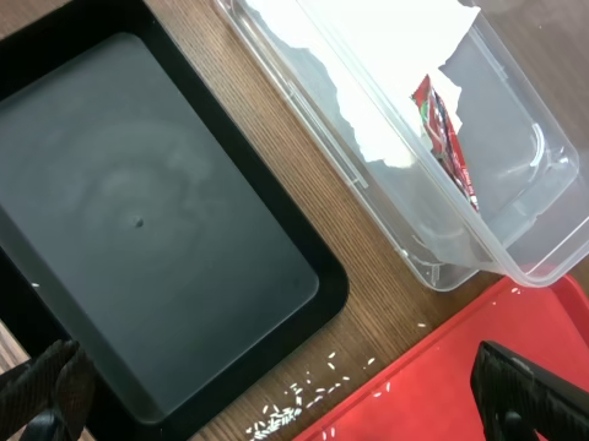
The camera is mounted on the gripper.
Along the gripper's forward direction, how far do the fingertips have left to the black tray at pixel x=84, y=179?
19.8cm
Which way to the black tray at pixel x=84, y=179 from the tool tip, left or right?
Left
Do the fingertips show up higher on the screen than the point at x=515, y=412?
Yes
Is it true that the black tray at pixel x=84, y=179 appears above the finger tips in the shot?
Yes
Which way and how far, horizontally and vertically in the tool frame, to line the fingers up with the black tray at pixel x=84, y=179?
Left by 14.3cm and down by 2.6cm
